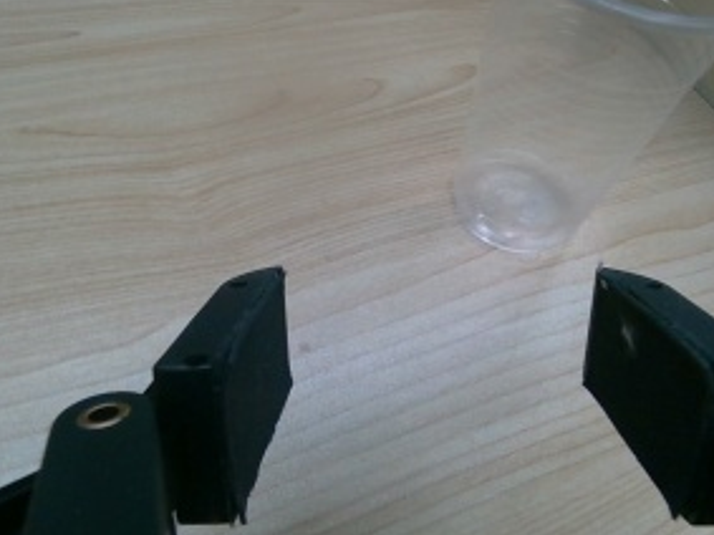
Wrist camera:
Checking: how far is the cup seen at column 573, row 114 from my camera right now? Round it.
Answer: 6 in
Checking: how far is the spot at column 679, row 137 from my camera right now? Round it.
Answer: 10 in
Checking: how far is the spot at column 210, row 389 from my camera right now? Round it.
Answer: 3 in
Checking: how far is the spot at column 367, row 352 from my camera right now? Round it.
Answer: 7 in
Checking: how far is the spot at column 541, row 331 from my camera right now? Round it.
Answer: 7 in
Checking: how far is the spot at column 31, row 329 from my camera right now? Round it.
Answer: 6 in
